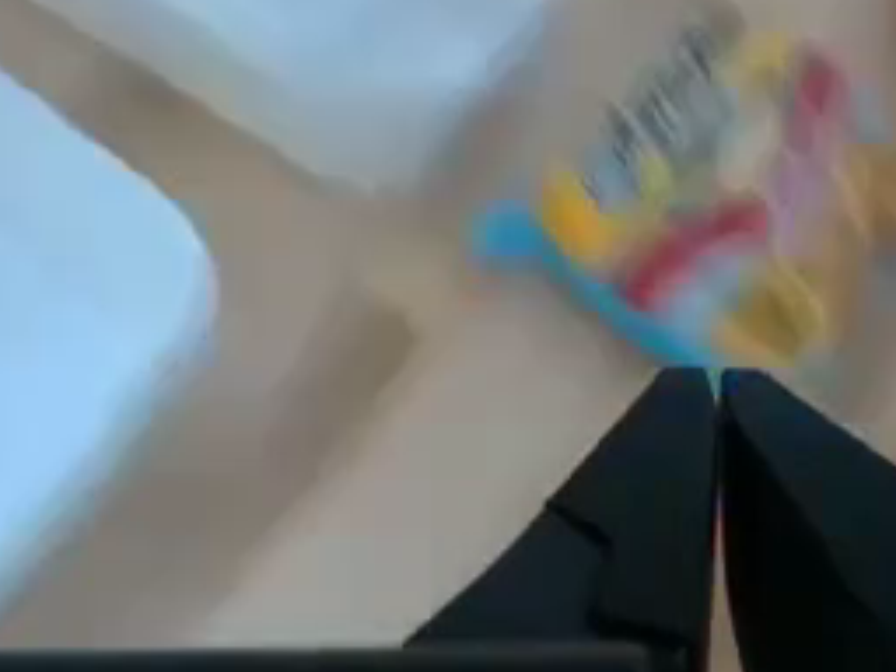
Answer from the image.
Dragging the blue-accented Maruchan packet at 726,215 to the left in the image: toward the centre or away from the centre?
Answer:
toward the centre
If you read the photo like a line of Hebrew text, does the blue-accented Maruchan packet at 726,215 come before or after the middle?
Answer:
before
